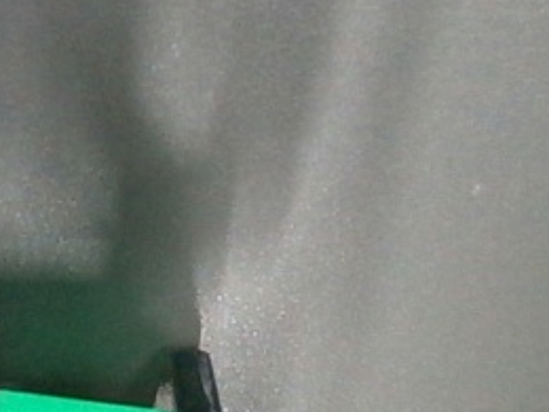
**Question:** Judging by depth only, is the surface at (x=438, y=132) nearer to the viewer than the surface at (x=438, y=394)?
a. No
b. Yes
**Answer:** b

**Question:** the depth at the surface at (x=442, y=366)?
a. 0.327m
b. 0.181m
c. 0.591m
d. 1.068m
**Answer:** b

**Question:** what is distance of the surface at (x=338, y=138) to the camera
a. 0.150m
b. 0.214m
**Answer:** a

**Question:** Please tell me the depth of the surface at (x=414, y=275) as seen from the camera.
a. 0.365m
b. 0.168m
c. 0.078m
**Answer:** b

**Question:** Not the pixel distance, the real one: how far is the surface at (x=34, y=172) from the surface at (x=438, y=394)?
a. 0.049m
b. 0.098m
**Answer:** b

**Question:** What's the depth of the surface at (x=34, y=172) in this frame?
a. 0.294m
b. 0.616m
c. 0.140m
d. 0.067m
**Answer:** c

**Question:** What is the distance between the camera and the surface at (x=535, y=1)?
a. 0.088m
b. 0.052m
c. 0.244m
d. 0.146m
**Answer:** d

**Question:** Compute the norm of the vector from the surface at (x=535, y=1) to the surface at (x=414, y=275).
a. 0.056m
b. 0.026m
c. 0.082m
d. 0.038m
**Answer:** a

